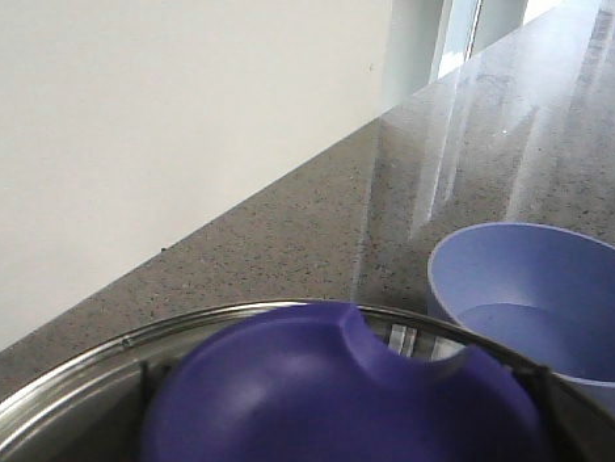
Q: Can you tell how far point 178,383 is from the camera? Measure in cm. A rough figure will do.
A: The camera is 9 cm from point 178,383.
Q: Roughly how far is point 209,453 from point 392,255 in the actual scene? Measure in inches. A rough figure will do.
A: About 16 in.
